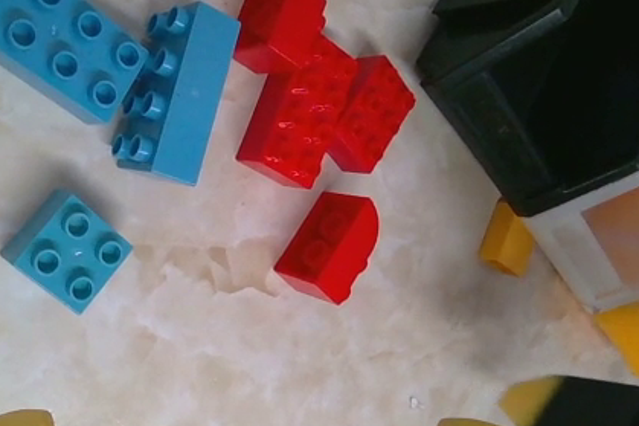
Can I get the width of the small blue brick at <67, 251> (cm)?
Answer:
roughly 3.5 centimetres
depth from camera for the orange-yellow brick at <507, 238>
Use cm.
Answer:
roughly 36.5 centimetres
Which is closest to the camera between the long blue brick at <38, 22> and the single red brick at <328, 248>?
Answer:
the long blue brick
